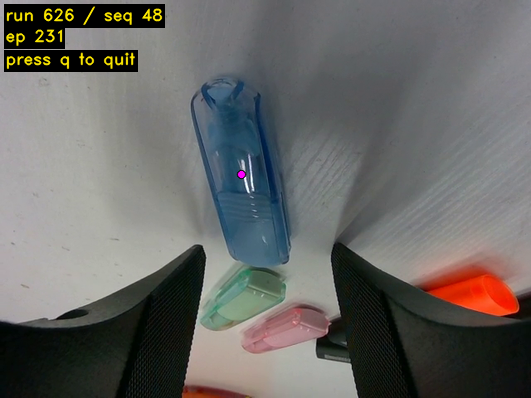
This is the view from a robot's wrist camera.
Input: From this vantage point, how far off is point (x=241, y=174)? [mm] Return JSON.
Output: {"value_mm": 105}
